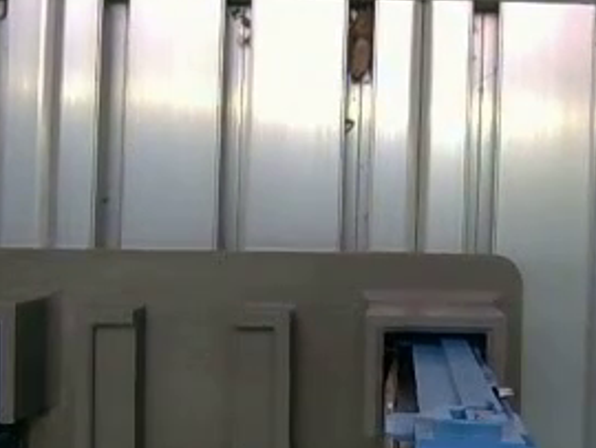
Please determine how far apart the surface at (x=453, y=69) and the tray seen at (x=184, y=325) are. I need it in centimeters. About 12 cm, straight-line.
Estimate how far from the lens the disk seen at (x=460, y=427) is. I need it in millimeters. It's 144 mm away.
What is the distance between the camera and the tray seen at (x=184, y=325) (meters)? It's roughly 0.28 m from the lens.
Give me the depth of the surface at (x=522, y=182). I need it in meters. Somewhere near 0.27 m.
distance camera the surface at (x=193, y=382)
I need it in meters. Around 0.28 m.
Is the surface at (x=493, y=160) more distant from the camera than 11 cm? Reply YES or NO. YES
